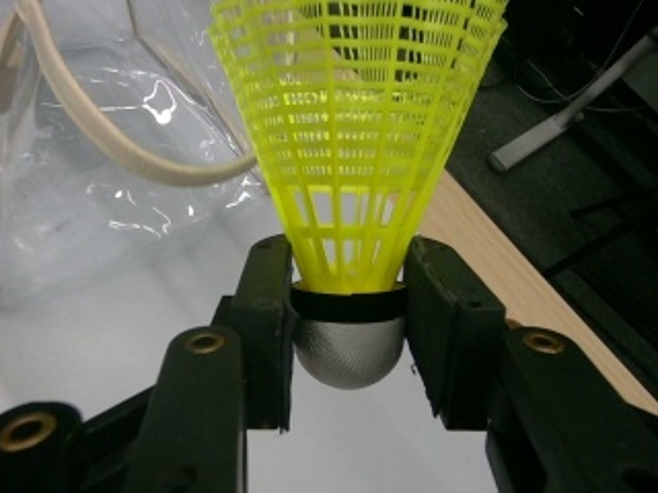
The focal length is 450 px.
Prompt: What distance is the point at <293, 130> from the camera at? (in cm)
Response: 8.1 centimeters.

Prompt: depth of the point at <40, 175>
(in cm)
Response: 32.1 centimeters.

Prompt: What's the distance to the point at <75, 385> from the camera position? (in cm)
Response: 27.1 centimeters.

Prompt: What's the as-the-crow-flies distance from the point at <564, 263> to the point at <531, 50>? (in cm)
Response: 101.8 centimeters.

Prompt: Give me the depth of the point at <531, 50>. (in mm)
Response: 1691 millimeters.

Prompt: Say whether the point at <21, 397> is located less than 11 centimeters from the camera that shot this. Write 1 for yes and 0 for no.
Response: 0

